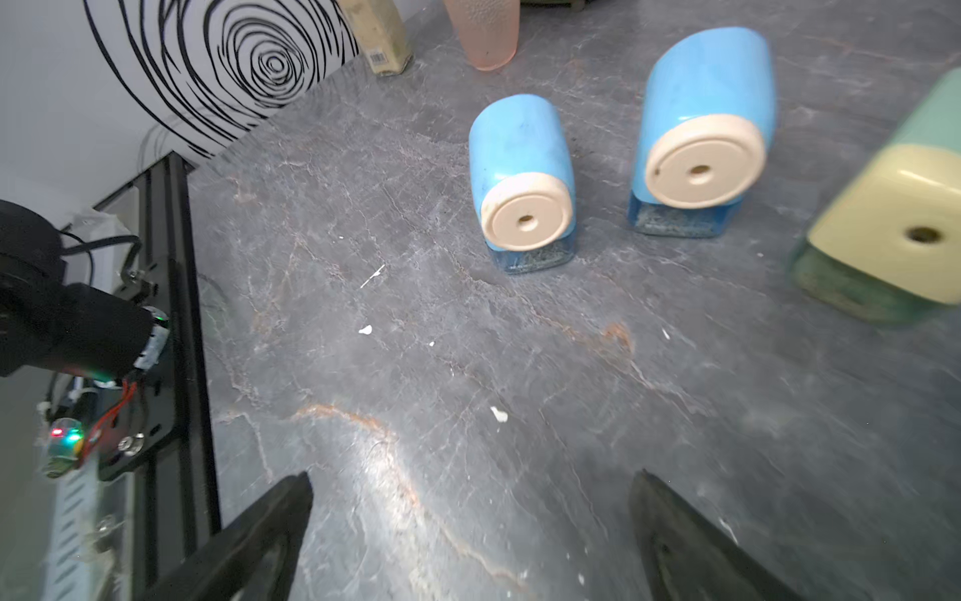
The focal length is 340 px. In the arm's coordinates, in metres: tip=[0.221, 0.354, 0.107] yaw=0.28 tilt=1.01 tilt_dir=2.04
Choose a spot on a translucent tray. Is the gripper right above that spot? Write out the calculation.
Translucent tray: pixel (530, 257)
Where the gripper would land: (524, 498)
Gap right in the image ≈ 0.016 m
Gap up in the image ≈ 0.123 m
Image right, in the arm's axes = (cos(yaw), sin(yaw)) = (cos(0.28), sin(0.28)) = (0.961, 0.276)
Image up, in the arm's axes = (-sin(yaw), cos(yaw)) = (-0.276, 0.961)
Move = gap right × image right + gap up × image up = 0.016 × (0.961, 0.276) + 0.123 × (-0.276, 0.961) = (-0.019, 0.123) m
Goal = tip + move = (0.221, 0.354) + (-0.019, 0.123) = (0.202, 0.477) m
Length of the move = √((-0.019)² + 0.123²) = 0.124 m
Lined up (within 0.02 m)? 0.124 ≥ 0.02, so no
